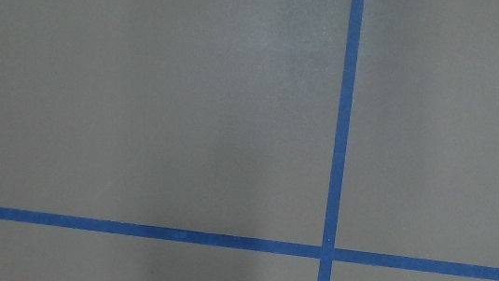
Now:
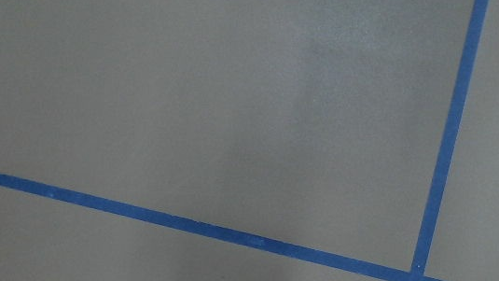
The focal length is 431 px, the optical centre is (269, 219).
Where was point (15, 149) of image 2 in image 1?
out of view
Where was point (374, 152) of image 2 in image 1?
[277, 140]
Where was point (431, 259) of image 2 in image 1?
[339, 232]
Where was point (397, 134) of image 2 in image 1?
[296, 122]
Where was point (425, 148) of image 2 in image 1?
[323, 132]
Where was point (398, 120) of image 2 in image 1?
[296, 109]
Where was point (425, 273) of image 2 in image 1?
[336, 246]
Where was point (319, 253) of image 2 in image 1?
[238, 238]
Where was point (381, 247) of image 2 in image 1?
[294, 227]
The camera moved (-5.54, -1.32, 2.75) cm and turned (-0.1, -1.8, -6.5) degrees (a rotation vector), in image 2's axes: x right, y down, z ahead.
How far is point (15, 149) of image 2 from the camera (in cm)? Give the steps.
Same point in image 1: out of view, so can't triangulate
Depth: about 35.0 cm
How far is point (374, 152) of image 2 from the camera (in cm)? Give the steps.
Same point in image 1: (277, 140)
Lens distortion: small
Without the rotation = (277, 140) rotated by (0.1, 1.8, 6.5) degrees = (299, 141)
Shift in x = 299 - 374 = -75 px
Pixels from centre = 299 - 269 = 30 px
Depth = (focal length * move right - pixels from centre * move ahead) / shift = (431 * (-5.54) - 30 * 2.75) / (-75) = (-2387.74 - 82.5) / (-75) = -2470.24 / (-75) = 32.9 cm
